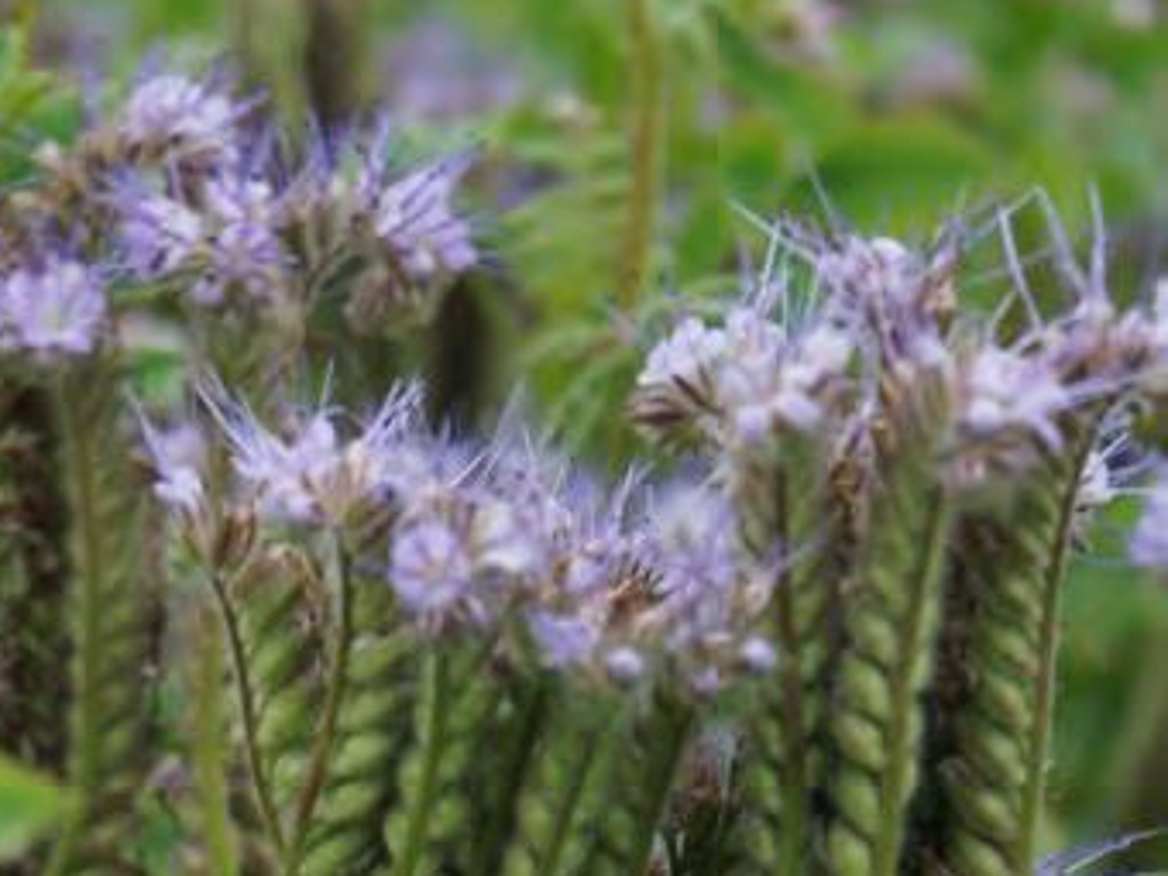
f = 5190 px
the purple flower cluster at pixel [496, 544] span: 2 inches
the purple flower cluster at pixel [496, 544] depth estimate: 16 inches
